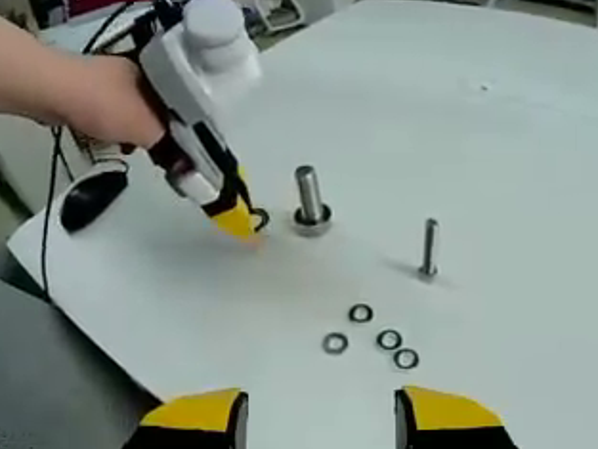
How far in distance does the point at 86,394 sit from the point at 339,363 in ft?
0.746

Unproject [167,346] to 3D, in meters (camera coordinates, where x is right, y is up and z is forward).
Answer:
(-0.111, -0.103, 0.317)

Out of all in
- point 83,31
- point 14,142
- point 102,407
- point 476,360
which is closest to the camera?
point 476,360

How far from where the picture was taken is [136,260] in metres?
0.403

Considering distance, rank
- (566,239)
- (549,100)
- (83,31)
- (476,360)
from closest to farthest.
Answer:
(476,360) → (566,239) → (549,100) → (83,31)

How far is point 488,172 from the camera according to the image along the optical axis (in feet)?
1.348

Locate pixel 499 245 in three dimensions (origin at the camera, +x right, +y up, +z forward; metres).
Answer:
(0.182, -0.020, 0.334)

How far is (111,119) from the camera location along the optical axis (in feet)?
0.802

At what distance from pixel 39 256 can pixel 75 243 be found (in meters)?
0.060

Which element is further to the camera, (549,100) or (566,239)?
(549,100)

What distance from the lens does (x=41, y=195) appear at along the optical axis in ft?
5.997

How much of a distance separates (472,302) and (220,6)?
11.20 inches

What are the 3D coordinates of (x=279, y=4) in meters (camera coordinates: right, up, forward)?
(-0.121, 1.341, 2.205)

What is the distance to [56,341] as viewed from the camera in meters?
0.345

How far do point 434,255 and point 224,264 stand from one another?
192 millimetres

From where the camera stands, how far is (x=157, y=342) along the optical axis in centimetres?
32.1

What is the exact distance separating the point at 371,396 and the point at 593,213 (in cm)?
29.6

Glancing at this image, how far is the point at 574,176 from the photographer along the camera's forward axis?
15.00 inches

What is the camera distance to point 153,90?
0.854 feet

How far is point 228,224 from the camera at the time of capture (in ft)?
1.091

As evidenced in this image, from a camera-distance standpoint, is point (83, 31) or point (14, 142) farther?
point (14, 142)

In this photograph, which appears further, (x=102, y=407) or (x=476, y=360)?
(x=102, y=407)

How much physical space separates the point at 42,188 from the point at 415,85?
1972 mm
